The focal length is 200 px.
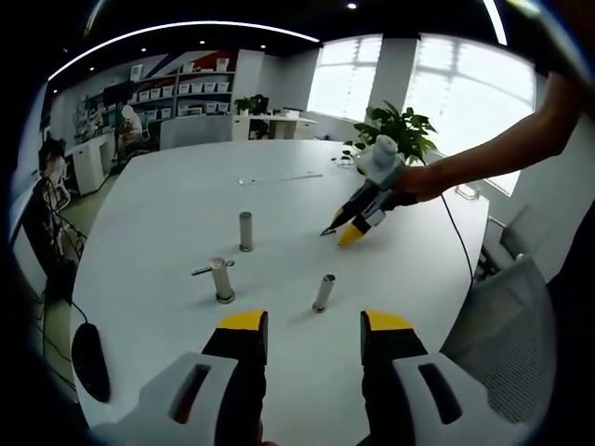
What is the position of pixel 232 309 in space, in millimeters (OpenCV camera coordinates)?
(-99, 106, 220)

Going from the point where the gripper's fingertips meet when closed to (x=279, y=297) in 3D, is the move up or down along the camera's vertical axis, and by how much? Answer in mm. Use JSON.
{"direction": "down", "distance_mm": 38}

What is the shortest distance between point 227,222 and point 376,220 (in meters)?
0.285

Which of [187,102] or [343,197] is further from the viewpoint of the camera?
[187,102]

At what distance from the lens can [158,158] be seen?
639 mm

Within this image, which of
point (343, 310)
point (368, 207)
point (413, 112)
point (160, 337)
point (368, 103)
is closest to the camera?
point (160, 337)

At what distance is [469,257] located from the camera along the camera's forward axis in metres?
0.415

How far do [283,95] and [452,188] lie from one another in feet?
16.390

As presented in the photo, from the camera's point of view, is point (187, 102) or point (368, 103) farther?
point (187, 102)

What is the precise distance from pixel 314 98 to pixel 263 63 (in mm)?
2180

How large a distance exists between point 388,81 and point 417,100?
594 millimetres

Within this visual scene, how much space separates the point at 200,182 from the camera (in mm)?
491

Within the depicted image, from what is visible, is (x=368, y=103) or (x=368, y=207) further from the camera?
(x=368, y=103)

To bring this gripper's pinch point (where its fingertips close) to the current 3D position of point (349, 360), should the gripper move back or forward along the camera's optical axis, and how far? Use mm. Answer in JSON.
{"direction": "forward", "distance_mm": 74}

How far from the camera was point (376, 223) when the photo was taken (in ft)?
1.121

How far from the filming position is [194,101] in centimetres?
346.5

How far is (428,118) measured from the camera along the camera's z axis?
659mm

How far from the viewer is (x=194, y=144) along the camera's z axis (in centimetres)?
88.3

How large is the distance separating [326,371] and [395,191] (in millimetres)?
290

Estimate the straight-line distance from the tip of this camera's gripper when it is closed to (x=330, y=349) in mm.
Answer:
123

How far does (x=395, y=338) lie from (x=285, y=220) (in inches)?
13.83

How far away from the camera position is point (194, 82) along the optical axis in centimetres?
316.8

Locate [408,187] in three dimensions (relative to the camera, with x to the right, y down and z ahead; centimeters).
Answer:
(16.5, -6.7, 29.9)

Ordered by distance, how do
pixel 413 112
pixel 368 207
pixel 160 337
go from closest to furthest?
pixel 160 337, pixel 368 207, pixel 413 112

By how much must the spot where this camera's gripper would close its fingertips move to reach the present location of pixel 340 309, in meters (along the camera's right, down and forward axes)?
(0.037, 0.056, 0.135)

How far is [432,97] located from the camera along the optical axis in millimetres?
1780

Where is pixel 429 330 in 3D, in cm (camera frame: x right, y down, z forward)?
(18.2, 15.9, 22.9)
